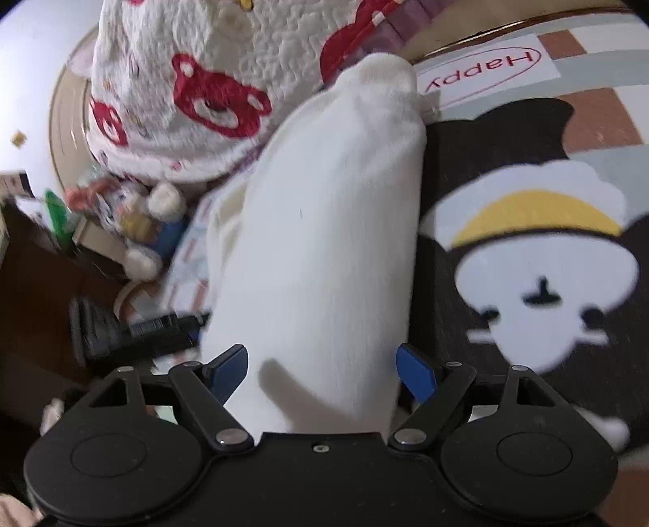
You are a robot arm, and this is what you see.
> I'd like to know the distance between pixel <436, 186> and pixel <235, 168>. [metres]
The distance is about 0.621 metres.
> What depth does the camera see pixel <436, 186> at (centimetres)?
Looks like 23.2 centimetres.
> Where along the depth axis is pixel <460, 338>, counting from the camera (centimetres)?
16.9 centimetres or so.
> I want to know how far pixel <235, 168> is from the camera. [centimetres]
About 72.2 centimetres.
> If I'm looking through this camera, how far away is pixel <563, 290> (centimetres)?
The camera is 12.7 centimetres from pixel <563, 290>.
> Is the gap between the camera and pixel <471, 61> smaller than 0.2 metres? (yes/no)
no
